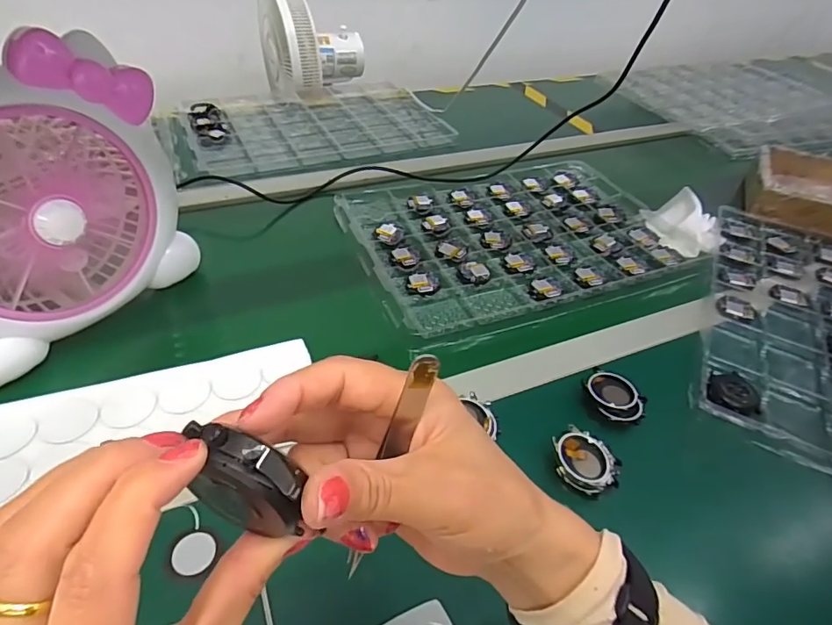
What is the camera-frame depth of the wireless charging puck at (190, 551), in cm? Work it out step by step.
Edge pixels: (171, 553), (216, 553)
Physical size across the view ≈ 3.3 cm
Apparent size = 216 - 171 = 45 px
Focal length ≈ 500 px
Distance from the camera = focal length * physical size / apparent size = 500 * 3.3 / 45 = 36.7 cm
